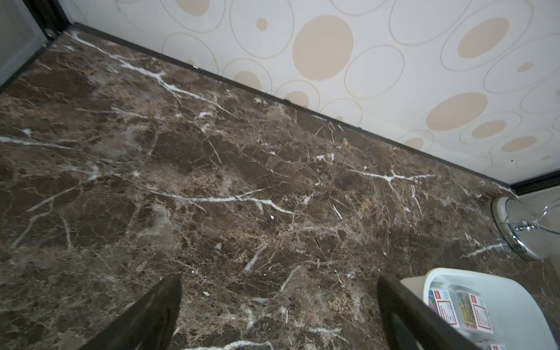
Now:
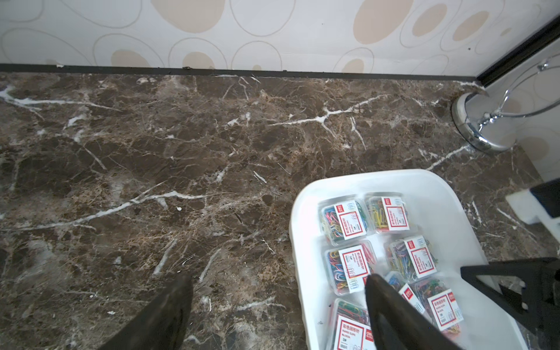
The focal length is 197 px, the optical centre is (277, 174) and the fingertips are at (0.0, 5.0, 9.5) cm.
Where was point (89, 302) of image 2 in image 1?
[190, 276]
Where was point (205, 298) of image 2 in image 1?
[283, 308]
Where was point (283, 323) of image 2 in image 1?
out of view
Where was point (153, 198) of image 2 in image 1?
[253, 201]
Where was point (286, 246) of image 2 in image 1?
[353, 283]
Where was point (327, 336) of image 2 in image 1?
out of view
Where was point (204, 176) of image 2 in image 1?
[294, 195]
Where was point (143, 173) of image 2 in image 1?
[248, 176]
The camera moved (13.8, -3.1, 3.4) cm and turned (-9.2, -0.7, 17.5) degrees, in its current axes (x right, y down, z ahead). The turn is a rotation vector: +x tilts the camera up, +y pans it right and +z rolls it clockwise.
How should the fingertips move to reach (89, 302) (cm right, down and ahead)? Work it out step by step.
Same point in image 1: (190, 276)
Lens distortion: small
Corrected for the turn = (190, 276) rotated by (9.2, 0.7, -17.5) degrees = (226, 258)
Disparity in x = 226 - 89 = 137 px
Pixels from centre = 226 - 277 = -51 px
Depth = (focal length * move right - pixels from centre * move ahead) / disparity = (197 * 13.8 - (-51) * 3.4) / 137 = (2718.6 - (-173.4)) / 137 = 2892 / 137 = 21.1 cm
Right of the camera ≈ -20.3 cm
Down from the camera ≈ 12.9 cm
From the fingertips = (right, down, depth) - fingertips = (-20.3, 12.9, 21.1) - (0.0, 5.0, 9.5) = (-20.3, 7.9, 11.6) cm
Between the fingers? no
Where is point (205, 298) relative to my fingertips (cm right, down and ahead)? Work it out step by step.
Same point in image 1: (283, 308)
Lens distortion: small
Corrected for the turn = (283, 308) rotated by (9.2, 0.7, -17.5) degrees = (317, 259)
Disparity in x = 317 - 205 = 112 px
Pixels from centre = 317 - 277 = 40 px
Depth = (focal length * move right - pixels from centre * move ahead) / disparity = (197 * 13.8 - 40 * 3.4) / 112 = (2718.6 - 136) / 112 = 2582.6 / 112 = 23.1 cm
Right of the camera ≈ -8.5 cm
Down from the camera ≈ 13.7 cm
From the fingertips = (right, down, depth) - fingertips = (-8.5, 13.7, 23.1) - (0.0, 5.0, 9.5) = (-8.5, 8.7, 13.6) cm
Between the fingers? no
